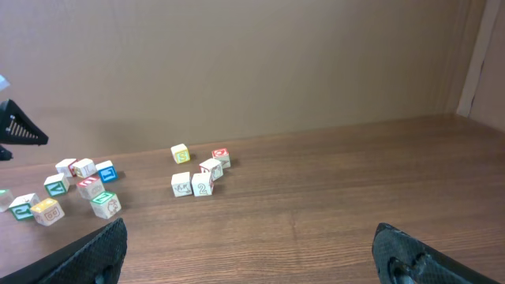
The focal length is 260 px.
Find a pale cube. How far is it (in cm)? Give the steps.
Pixel: (106, 204)
Endpoints: (95, 212), (117, 197)
Apparent size = √((117 - 95)² + (212 - 197)²) = 27 px
Physical size ≈ 4.2 cm
Depth = focal length · physical size / apparent size = 260 · 4.2 / 27 = 40.4 cm
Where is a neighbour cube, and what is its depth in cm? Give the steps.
Pixel: (48, 212)
Endpoints: (41, 202), (54, 223)
Apparent size = √((54 - 41)² + (223 - 202)²) = 25 px
Physical size ≈ 4.0 cm
Depth = focal length · physical size / apparent size = 260 · 4.0 / 25 = 41.6 cm
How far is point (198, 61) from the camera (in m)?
0.566
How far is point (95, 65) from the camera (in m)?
0.554
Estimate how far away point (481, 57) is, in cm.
58.7
